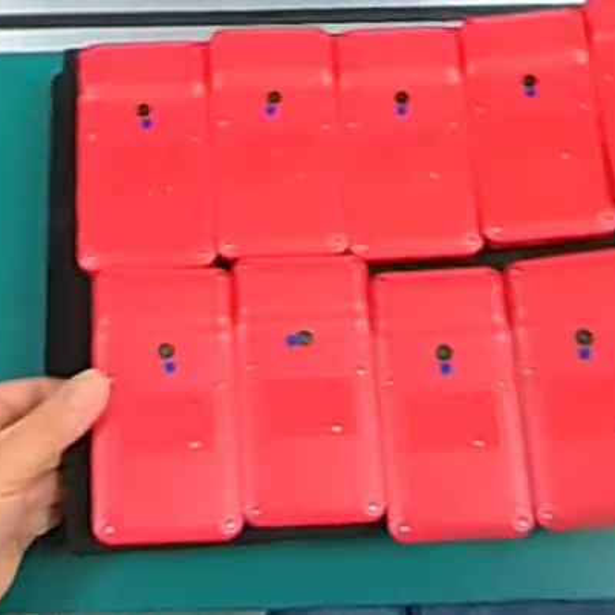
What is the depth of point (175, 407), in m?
0.420
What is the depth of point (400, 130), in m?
0.463
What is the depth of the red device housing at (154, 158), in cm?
45.9
